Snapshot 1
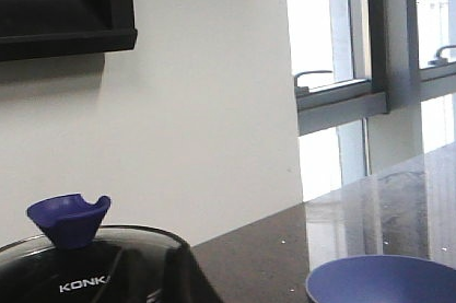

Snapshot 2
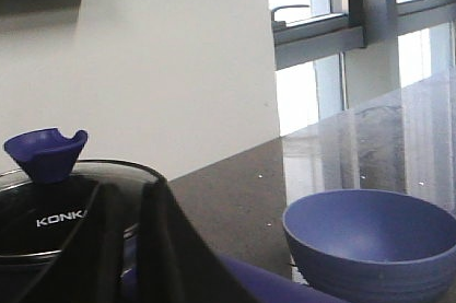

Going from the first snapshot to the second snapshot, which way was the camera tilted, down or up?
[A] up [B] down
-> [B] down
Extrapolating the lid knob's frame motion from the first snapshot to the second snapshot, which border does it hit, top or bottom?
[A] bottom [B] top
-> [B] top
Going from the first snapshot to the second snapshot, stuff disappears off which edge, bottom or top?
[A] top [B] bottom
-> [A] top
